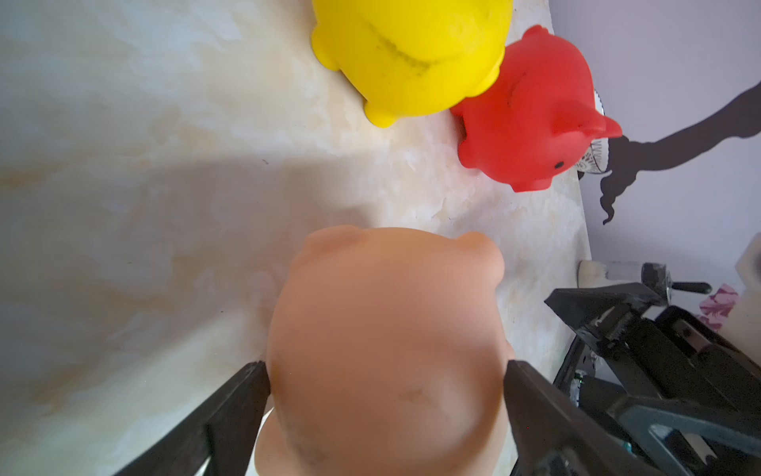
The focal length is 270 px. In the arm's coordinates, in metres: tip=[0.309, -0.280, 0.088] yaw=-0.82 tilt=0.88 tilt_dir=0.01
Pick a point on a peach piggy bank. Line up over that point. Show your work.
Peach piggy bank: at (394, 377)
Going straight down, the gripper lands at: (383, 379)
Offset right in the image ≈ -0.009 m (measured in the arm's xy plane; from this camera angle, the point appears right of the landing spot)
Offset up in the image ≈ 0.007 m
Image right, in the arm's axes = (cos(yaw), sin(yaw)) = (cos(-0.82), sin(-0.82)) = (0.682, -0.731)
Image up, in the arm's axes = (-sin(yaw), cos(yaw)) = (0.731, 0.682)
Move = offset right × image right + offset up × image up = -0.009 × (0.682, -0.731) + 0.007 × (0.731, 0.682) = (-0.001, 0.011) m
Goal = tip + move = (0.309, -0.280) + (-0.001, 0.011) = (0.308, -0.269) m
Length of the move = √((-0.001)² + 0.011²) = 0.011 m
Lined up to begin with (within 0.02 m)? 0.011 < 0.02, so yes
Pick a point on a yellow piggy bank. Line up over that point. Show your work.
Yellow piggy bank: at (418, 53)
Going straight down, the gripper lands at: (383, 379)
Offset right in the image ≈ 0.024 m
Offset up in the image ≈ 0.133 m
Image right, in the arm's axes = (cos(yaw), sin(yaw)) = (cos(-0.82), sin(-0.82)) = (0.682, -0.731)
Image up, in the arm's axes = (-sin(yaw), cos(yaw)) = (0.731, 0.682)
Move = offset right × image right + offset up × image up = 0.024 × (0.682, -0.731) + 0.133 × (0.731, 0.682) = (0.114, 0.073) m
Goal = tip + move = (0.309, -0.280) + (0.114, 0.073) = (0.423, -0.207) m
Length of the move = √(0.114² + 0.073²) = 0.135 m
Lined up to begin with (within 0.02 m)? 0.135 ≥ 0.02, so no
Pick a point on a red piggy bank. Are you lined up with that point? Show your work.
Red piggy bank: at (535, 123)
Going straight down, the gripper lands at: (383, 379)
Offset right in the image ≈ 0.145 m
Offset up in the image ≈ 0.137 m
Image right, in the arm's axes = (cos(yaw), sin(yaw)) = (cos(-0.82), sin(-0.82)) = (0.682, -0.731)
Image up, in the arm's axes = (-sin(yaw), cos(yaw)) = (0.731, 0.682)
Move = offset right × image right + offset up × image up = 0.145 × (0.682, -0.731) + 0.137 × (0.731, 0.682) = (0.199, -0.013) m
Goal = tip + move = (0.309, -0.280) + (0.199, -0.013) = (0.508, -0.293) m
Length of the move = √(0.199² + (-0.013)²) = 0.199 m
Lined up (within 0.02 m)? 0.199 ≥ 0.02, so no
